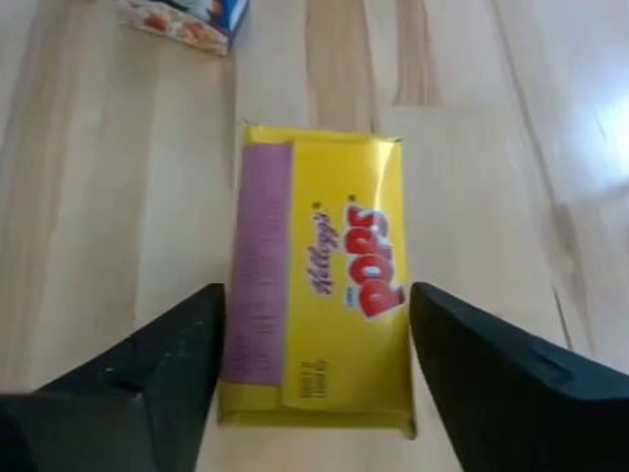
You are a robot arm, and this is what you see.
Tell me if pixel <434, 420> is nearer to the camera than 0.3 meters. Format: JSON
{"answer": true}
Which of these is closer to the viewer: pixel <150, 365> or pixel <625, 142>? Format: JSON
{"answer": "pixel <150, 365>"}
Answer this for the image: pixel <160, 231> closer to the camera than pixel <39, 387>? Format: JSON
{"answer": false}
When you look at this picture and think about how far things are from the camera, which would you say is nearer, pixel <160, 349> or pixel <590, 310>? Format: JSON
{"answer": "pixel <160, 349>"}
